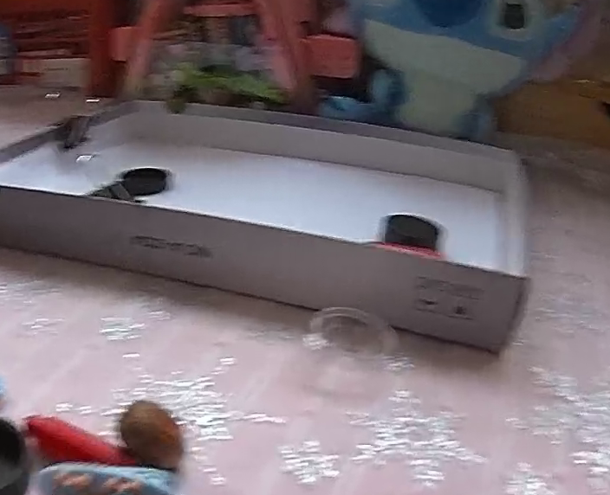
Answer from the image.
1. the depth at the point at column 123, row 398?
about 21.2 centimeters
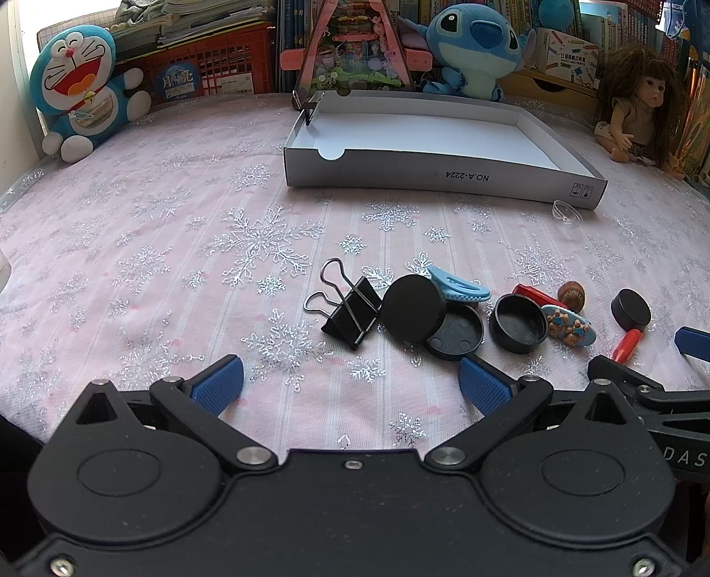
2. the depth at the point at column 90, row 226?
about 24.0 centimeters
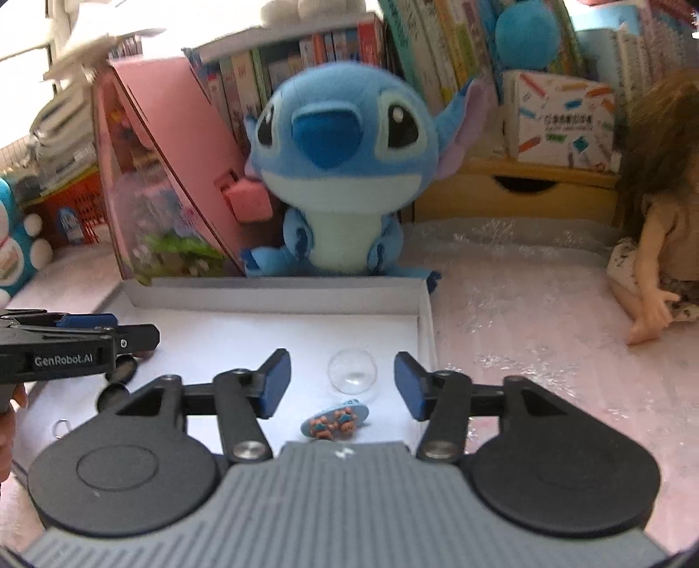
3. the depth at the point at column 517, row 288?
about 25.3 centimeters
